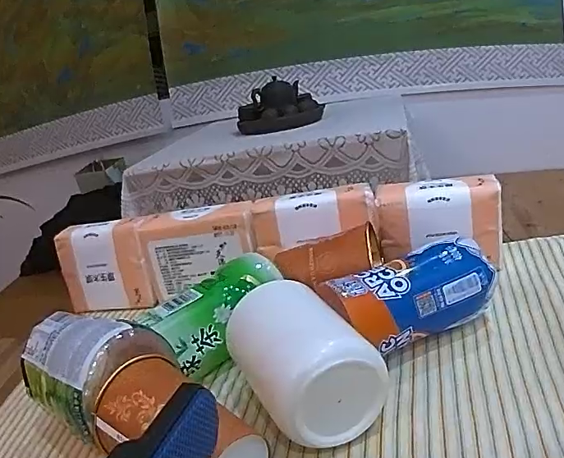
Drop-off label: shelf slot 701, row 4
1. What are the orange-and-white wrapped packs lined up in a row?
Packs of tissues
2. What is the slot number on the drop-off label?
Slot 701
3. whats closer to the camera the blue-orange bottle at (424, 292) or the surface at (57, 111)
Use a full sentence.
Between the surface at (57, 111) and the blue-orange bottle at (424, 292), the nearer to the camera turns out to be the blue-orange bottle at (424, 292).
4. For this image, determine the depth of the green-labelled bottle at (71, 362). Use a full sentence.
The green-labelled bottle at (71, 362) is at a depth of 27.7 cm.
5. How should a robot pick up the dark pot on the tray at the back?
Grip it gently and keep it upright, since it may be breakable and could spill.
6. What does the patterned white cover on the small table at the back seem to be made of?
It seems to be made of lacy fabric.
